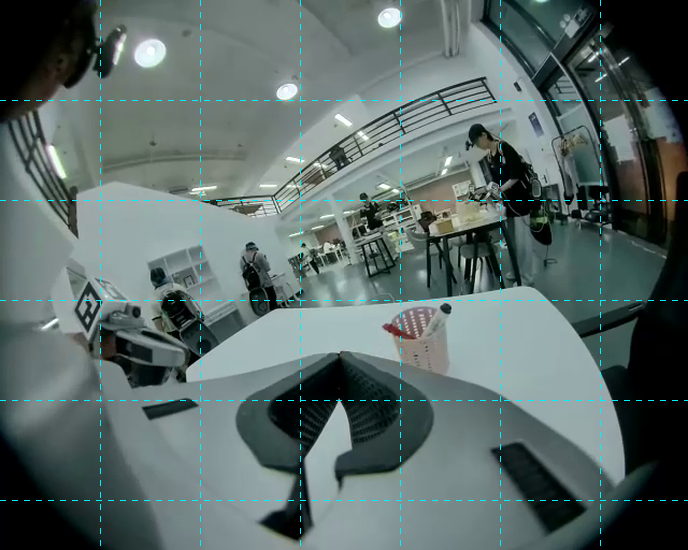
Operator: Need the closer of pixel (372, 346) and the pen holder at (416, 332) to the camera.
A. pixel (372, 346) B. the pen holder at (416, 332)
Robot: B
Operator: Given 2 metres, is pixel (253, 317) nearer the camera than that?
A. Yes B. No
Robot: B
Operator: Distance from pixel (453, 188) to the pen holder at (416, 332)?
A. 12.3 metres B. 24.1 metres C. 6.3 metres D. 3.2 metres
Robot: C
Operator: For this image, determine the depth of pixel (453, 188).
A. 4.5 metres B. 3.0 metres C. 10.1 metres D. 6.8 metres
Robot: A
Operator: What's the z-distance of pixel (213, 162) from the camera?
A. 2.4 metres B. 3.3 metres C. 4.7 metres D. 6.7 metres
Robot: C
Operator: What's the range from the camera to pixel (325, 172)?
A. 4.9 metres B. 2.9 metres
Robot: A
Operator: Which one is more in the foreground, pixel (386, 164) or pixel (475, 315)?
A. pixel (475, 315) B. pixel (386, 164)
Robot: A
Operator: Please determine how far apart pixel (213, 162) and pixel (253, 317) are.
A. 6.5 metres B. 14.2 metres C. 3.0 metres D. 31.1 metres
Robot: A
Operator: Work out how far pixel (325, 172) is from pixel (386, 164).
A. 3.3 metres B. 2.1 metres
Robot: B
